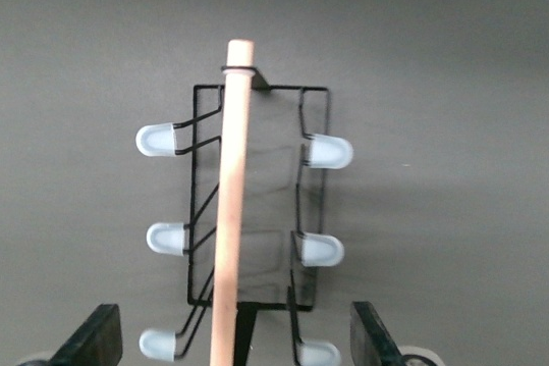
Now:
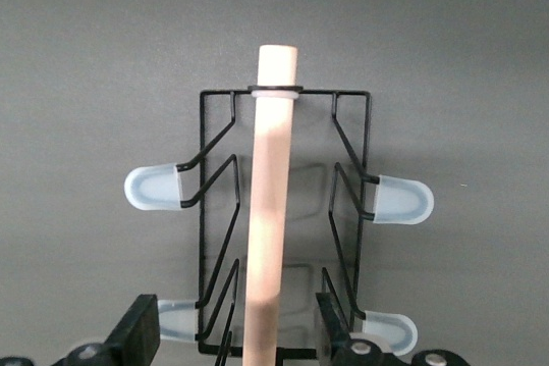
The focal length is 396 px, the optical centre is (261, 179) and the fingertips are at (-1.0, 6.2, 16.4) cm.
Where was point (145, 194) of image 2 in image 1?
[150, 144]
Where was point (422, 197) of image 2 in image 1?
[343, 148]
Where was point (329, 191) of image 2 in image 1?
[296, 167]
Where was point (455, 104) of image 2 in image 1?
[398, 99]
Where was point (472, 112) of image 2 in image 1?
[411, 106]
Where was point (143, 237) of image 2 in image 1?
[144, 205]
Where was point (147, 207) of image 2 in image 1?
[151, 154]
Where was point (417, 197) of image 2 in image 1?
[340, 148]
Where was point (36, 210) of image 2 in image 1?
[55, 182]
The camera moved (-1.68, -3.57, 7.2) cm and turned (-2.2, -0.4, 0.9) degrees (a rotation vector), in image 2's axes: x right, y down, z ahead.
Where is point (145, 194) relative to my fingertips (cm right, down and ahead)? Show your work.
Match in image 1: (150, 144)
Lens distortion: small
Corrected for the turn = (150, 144) rotated by (2.2, 0.4, -0.9) degrees = (152, 130)
Shift in y = 130 - 194 = -64 px
Pixels from centre = 130 - 179 = -49 px
Depth = (focal length × move down - pixels from centre × move ahead) / shift = (396 × (-3.57) - (-49) × 7.2) / (-64) = (-1413.72 - (-352.8)) / (-64) = -1060.92 / (-64) = 16.6 cm
Right of the camera = (x - centre x) × depth / focal length = (145 - 261) × 16.6 / 396 = -4.9 cm
Down from the camera = (y - centre y) × depth / focal length = (194 - 179) × 16.6 / 396 = 0.6 cm
Offset = (right, down, depth) - fingertips = (-4.9, 0.6, 16.6) - (-1.0, 6.2, 16.4) = (-3.9, -5.6, 0.2) cm
Would the fingertips close on that exact spot? no
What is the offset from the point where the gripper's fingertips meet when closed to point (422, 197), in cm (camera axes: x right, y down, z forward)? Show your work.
Match in image 1: (343, 148)
Lens distortion: small
Corrected for the turn = (343, 148) rotated by (2.2, 0.4, -0.9) degrees = (346, 131)
Shift in x = 346 - 422 = -76 px
Pixels from centre = 346 - 261 = 85 px
Depth = (focal length × move right - pixels from centre × move ahead) / shift = (396 × (-1.68) - 85 × 7.2) / (-76) = (-665.28 - 612) / (-76) = -1277.28 / (-76) = 16.8 cm
Right of the camera = (x - centre x) × depth / focal length = (422 - 261) × 16.8 / 396 = 6.8 cm
Down from the camera = (y - centre y) × depth / focal length = (197 - 179) × 16.8 / 396 = 0.8 cm
Offset = (right, down, depth) - fingertips = (6.8, 0.8, 16.8) - (-1.0, 6.2, 16.4) = (7.8, -5.4, 0.4) cm
Would the fingertips close on that exact spot? no
